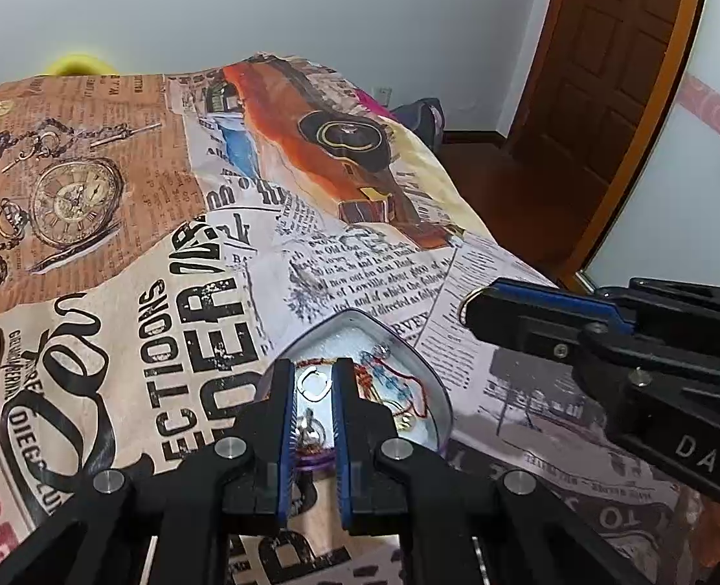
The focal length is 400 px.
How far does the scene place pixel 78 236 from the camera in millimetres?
354

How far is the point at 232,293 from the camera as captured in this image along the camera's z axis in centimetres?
24.6

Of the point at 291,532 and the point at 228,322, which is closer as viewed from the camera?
the point at 291,532

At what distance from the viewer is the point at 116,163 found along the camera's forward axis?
1.312ft

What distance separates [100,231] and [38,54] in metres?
1.03

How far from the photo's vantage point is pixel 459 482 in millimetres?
73

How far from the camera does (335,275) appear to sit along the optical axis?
283 mm

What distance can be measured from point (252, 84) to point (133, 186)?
340 millimetres

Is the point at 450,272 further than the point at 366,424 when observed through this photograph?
Yes

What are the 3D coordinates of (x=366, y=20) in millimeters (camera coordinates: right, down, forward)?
(51, -1023, 1252)

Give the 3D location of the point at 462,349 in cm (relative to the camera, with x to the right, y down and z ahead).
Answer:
(7.0, 3.9, 26.4)

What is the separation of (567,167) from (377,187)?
1.59 meters

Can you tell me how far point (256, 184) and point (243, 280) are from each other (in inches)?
7.89

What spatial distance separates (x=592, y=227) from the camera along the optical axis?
1.09 meters

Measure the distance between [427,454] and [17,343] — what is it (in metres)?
0.35

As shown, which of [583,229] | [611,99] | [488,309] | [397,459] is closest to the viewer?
[397,459]

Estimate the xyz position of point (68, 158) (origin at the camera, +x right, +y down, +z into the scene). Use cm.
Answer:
(-36.6, -16.7, 38.3)

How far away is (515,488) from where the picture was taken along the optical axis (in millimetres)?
69

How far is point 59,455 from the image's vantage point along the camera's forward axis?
0.17m

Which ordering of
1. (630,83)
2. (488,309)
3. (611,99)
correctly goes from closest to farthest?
(488,309) → (630,83) → (611,99)

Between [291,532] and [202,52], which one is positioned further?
[202,52]

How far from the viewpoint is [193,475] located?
0.07 m

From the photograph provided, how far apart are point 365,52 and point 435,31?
14.05 inches
